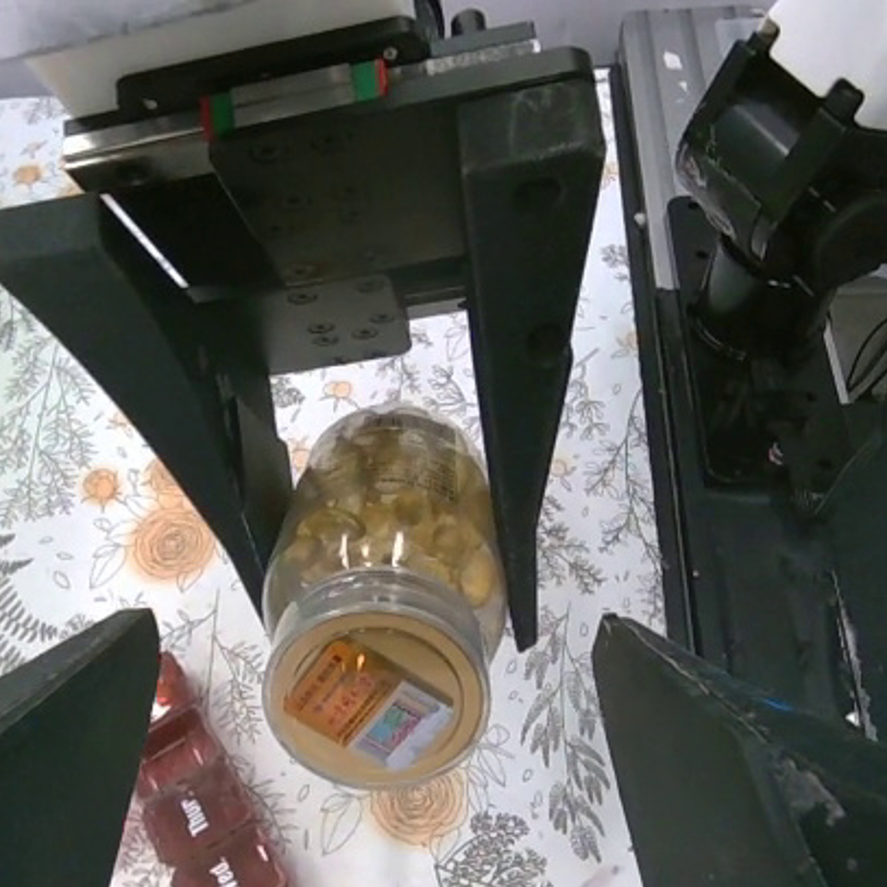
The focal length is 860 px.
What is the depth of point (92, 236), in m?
0.134
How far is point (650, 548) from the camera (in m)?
0.397
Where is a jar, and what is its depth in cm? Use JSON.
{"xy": [384, 578], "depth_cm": 15.2}
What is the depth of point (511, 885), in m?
0.332
